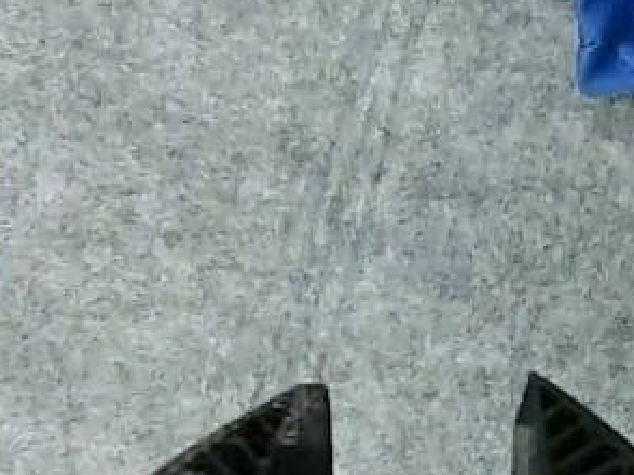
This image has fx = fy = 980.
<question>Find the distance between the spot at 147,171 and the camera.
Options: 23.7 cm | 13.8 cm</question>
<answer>23.7 cm</answer>
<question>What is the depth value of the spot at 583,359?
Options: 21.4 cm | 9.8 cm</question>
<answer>21.4 cm</answer>
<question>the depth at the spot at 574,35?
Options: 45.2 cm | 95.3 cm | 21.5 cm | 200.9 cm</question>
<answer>21.5 cm</answer>
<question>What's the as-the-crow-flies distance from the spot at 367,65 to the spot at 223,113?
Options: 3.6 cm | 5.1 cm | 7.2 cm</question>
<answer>3.6 cm</answer>
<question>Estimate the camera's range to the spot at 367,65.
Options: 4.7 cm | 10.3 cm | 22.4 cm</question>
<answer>22.4 cm</answer>
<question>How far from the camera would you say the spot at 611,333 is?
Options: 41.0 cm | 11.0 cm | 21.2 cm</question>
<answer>21.2 cm</answer>
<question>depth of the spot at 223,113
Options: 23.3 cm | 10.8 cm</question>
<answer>23.3 cm</answer>
